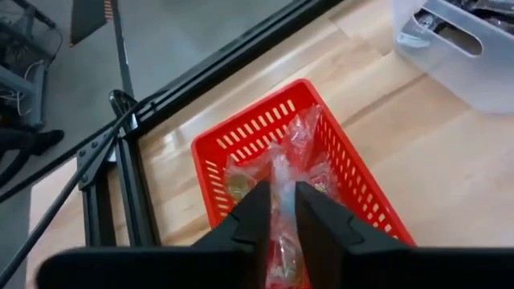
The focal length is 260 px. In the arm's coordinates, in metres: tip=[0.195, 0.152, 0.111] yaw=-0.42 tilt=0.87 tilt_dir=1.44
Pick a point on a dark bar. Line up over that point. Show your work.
Dark bar: pixel (141, 225)
Spot straight below the gripper: (320, 234)
Offset right in the picture ≈ -0.173 m
Offset up in the picture ≈ 0.016 m
Picture right, in the arm's axes = (cos(yaw), sin(yaw)) = (cos(-0.42), sin(-0.42)) = (0.913, -0.408)
Picture up, in the arm's axes = (-sin(yaw), cos(yaw)) = (0.408, 0.913)
Move = offset right * picture right + offset up * picture up = -0.173 * (0.913, -0.408) + 0.016 * (0.408, 0.913) = (-0.151, 0.085) m
Target = tip + move = (0.195, 0.152) + (-0.151, 0.085) = (0.044, 0.237) m
Length of the move = sqrt((-0.151)^2 + 0.085^2) = 0.173 m
Already lined up (within 0.02 m)? 0.173 >= 0.02, so no
